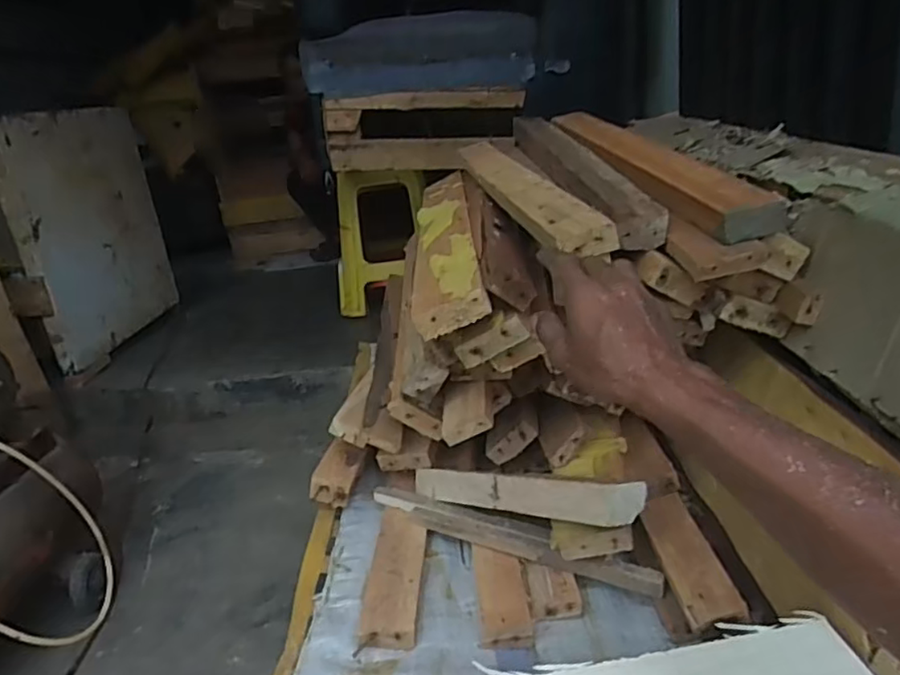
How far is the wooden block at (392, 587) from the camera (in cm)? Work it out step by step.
Endpoints: (399, 510), (384, 647)
Physical size ≈ 16.9 cm
Size in pixels = sqrt((399 - 384)^2 + (647 - 510)^2) = 138 px
Focal length ≈ 620 px
Depth = focal length * physical size / size in pixels = 620 * 16.9 / 138 = 75.9 cm
